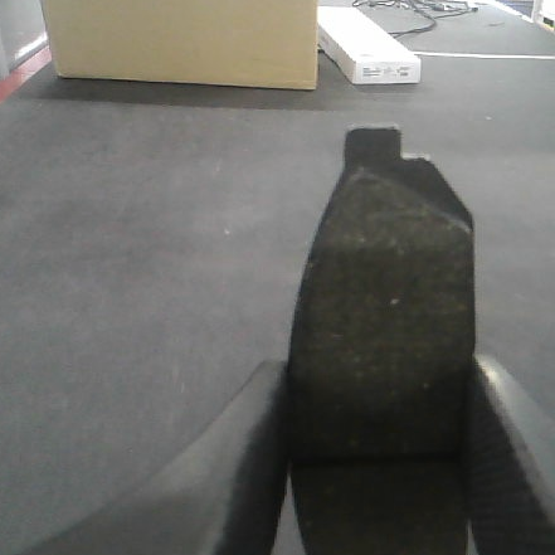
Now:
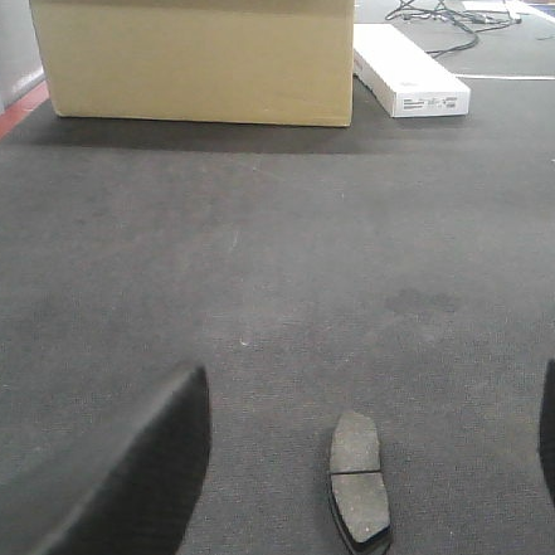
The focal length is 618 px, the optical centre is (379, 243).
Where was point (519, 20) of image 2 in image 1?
[475, 9]
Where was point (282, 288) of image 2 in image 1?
[256, 199]
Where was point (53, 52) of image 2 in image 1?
[55, 20]
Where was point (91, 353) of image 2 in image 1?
[108, 235]
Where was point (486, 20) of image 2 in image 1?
[445, 8]
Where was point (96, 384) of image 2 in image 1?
[114, 253]
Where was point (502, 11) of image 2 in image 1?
[461, 1]
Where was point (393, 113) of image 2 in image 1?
[353, 80]
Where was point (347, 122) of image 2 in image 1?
[313, 86]
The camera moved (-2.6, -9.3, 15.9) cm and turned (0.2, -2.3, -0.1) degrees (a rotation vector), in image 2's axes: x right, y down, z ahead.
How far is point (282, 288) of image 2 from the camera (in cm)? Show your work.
Match in image 1: (256, 199)
Lens distortion: small
Corrected for the turn = (256, 199) rotated by (-0.2, 2.3, 0.1) degrees = (282, 201)
Parallax in y = 201 - 288 = -87 px
Pixels from centre = 201 - 243 = -42 px
Depth = (focal length * move down - pixels from centre * move ahead) / parallax = (618 * (-9.3) - (-42) * 15.9) / (-87) = (-5747.4 - (-667.8)) / (-87) = -5079.6 / (-87) = 58.4 cm
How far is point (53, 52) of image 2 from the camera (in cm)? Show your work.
Match in image 1: (55, 20)
Lens distortion: small
Corrected for the turn = (55, 20) rotated by (-0.2, 2.3, 0.1) degrees = (87, 26)
Parallax in x = 87 - 53 = 34 px
Pixels from centre = 87 - 379 = -292 px
Depth = (focal length * move right - pixels from centre * move ahead) / parallax = (618 * (-2.6) - (-292) * 15.9) / 34 = (-1606.8 - (-4642.8)) / 34 = 3036 / 34 = 89.3 cm
